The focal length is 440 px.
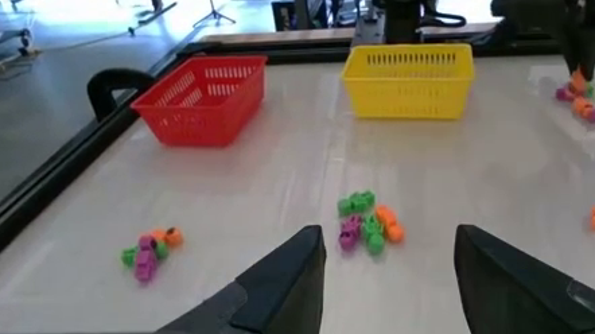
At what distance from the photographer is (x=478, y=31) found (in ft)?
2.24

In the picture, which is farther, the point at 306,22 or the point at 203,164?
the point at 306,22

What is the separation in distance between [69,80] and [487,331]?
3.55 metres

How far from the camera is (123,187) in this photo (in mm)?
462

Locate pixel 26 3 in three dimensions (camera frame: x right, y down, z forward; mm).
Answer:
(-2726, -1659, 4749)

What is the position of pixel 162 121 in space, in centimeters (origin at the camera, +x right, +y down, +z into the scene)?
(-14.9, -5.0, 50.8)

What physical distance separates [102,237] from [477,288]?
0.38m

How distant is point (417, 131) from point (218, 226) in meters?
0.24

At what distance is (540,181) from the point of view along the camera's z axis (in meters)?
0.38

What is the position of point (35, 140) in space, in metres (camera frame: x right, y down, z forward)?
(-1.365, -0.138, 2.454)

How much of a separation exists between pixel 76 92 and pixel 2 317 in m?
3.00

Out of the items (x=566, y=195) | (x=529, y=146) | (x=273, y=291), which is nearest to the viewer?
(x=273, y=291)

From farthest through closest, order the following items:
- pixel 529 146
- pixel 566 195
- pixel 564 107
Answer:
pixel 564 107 > pixel 529 146 > pixel 566 195

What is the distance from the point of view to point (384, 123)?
20.15 inches

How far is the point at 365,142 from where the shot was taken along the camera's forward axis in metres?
0.48

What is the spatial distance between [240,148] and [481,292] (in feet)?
1.42

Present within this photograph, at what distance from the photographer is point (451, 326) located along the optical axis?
10.72 inches

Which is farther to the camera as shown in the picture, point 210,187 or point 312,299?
point 210,187

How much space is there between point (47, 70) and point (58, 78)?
0.28 metres

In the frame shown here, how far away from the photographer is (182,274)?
13.68 inches

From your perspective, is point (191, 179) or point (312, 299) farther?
point (191, 179)

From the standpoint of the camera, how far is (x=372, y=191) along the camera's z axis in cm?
40.5

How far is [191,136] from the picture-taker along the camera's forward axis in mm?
512
